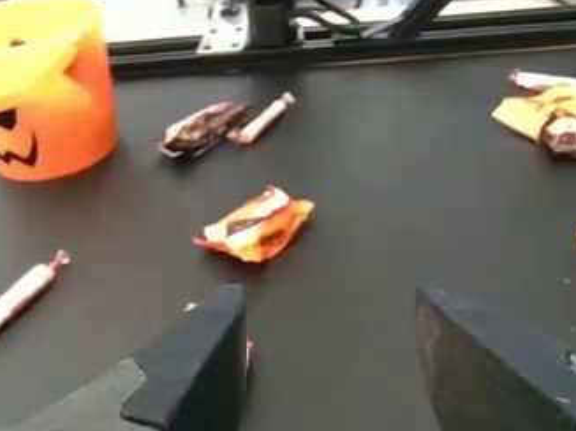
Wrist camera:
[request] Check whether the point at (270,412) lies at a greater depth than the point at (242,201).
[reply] nope
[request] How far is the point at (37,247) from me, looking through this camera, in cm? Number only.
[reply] 40.0
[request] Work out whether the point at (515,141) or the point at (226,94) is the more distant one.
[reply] point at (226,94)
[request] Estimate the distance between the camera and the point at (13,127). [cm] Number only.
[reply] 43.8
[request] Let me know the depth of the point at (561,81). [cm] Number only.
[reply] 51.9
